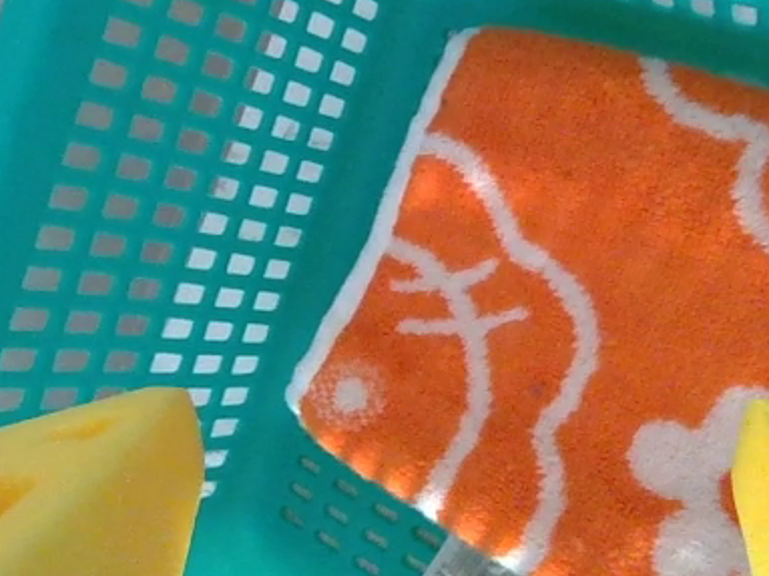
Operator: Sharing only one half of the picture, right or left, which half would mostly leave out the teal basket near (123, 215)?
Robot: right
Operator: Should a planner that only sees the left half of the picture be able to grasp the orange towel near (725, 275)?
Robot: no
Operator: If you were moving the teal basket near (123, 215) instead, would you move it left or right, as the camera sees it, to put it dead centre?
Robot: right
